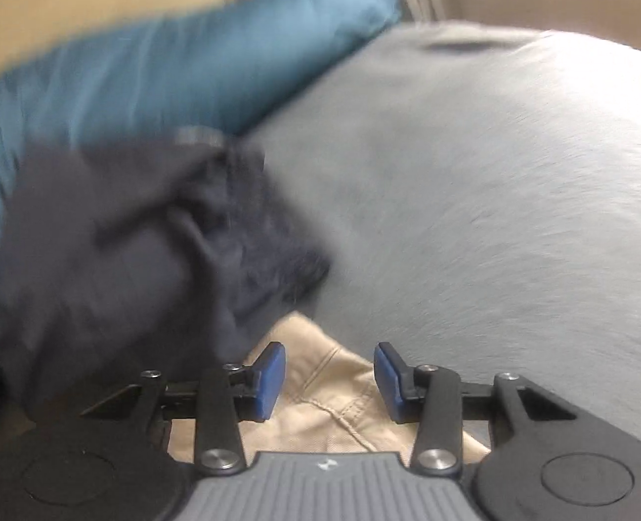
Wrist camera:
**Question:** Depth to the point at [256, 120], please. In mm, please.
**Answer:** 506

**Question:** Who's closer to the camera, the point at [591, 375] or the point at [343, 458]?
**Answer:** point at [343, 458]

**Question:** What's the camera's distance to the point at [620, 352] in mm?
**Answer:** 150

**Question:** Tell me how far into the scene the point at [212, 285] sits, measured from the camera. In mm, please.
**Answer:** 241

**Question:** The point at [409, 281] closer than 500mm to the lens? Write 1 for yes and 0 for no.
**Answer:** 1

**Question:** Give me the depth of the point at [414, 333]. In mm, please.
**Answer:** 220

